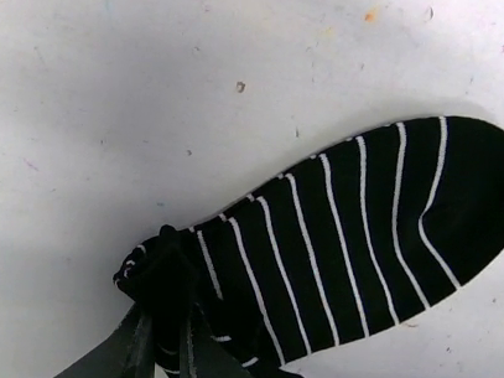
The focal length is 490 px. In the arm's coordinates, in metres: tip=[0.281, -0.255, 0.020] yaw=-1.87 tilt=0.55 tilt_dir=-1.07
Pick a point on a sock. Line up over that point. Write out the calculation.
Sock: at (363, 234)
Spot straight below the gripper: (158, 291)
Error right in the image ≈ 0.074 m
Error up in the image ≈ 0.012 m
Image right, in the arm's axes = (cos(yaw), sin(yaw)) = (cos(-1.87), sin(-1.87)) = (-0.295, -0.956)
Image up, in the arm's axes = (-sin(yaw), cos(yaw)) = (0.956, -0.295)
Move = error right * image right + error up * image up = 0.074 * (-0.295, -0.956) + 0.012 * (0.956, -0.295) = (-0.010, -0.074) m
Target = tip + move = (0.281, -0.255) + (-0.010, -0.074) = (0.271, -0.329) m
Length of the move = sqrt((-0.010)^2 + (-0.074)^2) = 0.075 m
Already lined up (within 0.02 m)? 0.075 >= 0.02, so no
